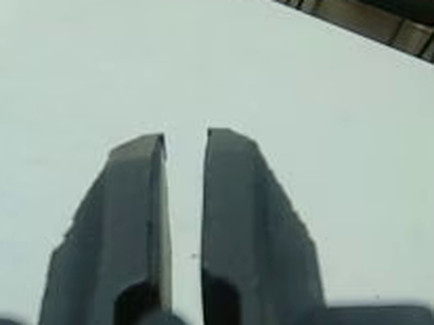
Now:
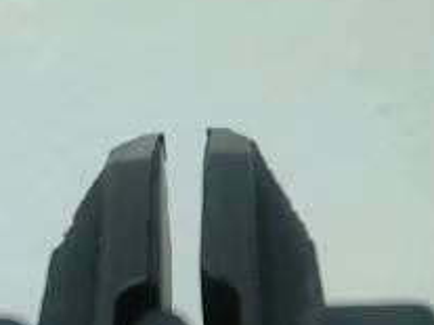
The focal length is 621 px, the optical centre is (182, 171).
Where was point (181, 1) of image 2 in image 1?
[50, 120]
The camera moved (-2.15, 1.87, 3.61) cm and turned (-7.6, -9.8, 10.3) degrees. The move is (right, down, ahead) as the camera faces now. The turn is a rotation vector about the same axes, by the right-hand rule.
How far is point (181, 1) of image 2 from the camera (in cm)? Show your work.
Same point in image 1: (50, 120)
Lens distortion: small
With the camera's turn undone = (50, 120) rotated by (7.6, 9.8, -10.3) degrees = (142, 53)
Parallax in y = 53 - 1 = 52 px
Pixels from centre = 53 - 171 = -118 px
Depth = (focal length × move down - pixels from centre × move ahead) / parallax = (621 × 1.87 - (-118) × 3.61) / 52 = (1161.27 - (-425.98)) / 52 = 1587.25 / 52 = 30.5 cm
